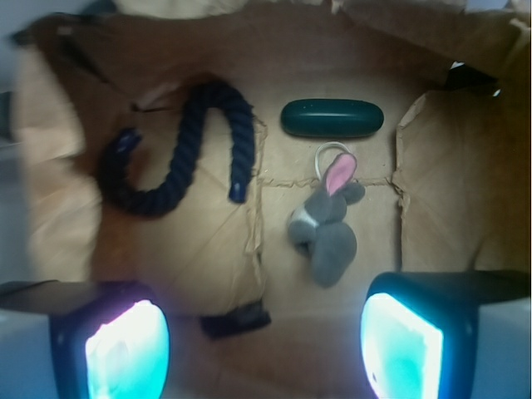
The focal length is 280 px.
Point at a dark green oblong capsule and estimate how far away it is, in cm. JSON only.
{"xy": [312, 116], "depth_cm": 18.7}
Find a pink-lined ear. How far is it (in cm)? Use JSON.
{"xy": [341, 172], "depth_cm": 16.5}
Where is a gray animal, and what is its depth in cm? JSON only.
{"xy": [318, 233], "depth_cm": 16.5}
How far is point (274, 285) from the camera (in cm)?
20.0
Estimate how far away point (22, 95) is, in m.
0.093
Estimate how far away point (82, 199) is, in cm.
9.8
